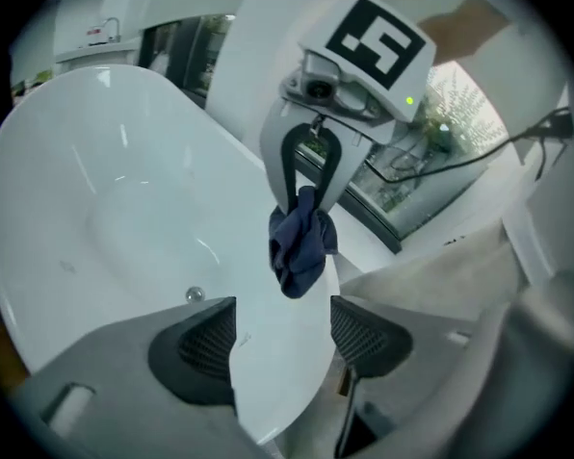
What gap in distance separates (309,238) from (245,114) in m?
0.449

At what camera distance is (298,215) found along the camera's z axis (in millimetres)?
139

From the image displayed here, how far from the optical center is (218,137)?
35.1 centimetres

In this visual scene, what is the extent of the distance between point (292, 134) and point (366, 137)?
0.069m

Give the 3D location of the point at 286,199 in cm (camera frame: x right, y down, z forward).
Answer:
(0.0, -2.9, 13.8)

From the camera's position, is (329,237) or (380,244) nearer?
(329,237)

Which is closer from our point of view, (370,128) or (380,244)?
(370,128)

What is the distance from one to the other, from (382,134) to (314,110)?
0.065 meters

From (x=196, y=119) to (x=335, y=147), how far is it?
47.8 centimetres

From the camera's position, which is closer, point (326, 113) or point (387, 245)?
point (326, 113)

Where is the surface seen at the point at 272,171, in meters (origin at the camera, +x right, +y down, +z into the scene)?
(-0.014, -0.055, 0.132)

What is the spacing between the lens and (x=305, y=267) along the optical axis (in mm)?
131

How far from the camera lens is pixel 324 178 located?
0.445 feet

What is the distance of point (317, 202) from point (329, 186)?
20 mm

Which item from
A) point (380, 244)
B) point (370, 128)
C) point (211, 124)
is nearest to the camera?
point (370, 128)

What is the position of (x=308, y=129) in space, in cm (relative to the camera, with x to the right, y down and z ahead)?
(2.1, -9.5, 12.2)

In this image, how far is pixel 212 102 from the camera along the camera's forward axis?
0.364m

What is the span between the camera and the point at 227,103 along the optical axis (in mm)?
353

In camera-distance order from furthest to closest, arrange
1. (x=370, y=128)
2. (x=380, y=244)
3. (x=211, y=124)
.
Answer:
(x=380, y=244), (x=211, y=124), (x=370, y=128)

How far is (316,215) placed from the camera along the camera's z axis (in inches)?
5.34

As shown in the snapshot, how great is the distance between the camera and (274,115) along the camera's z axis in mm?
113

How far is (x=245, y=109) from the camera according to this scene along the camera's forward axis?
13.87 inches

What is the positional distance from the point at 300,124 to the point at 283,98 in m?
0.030
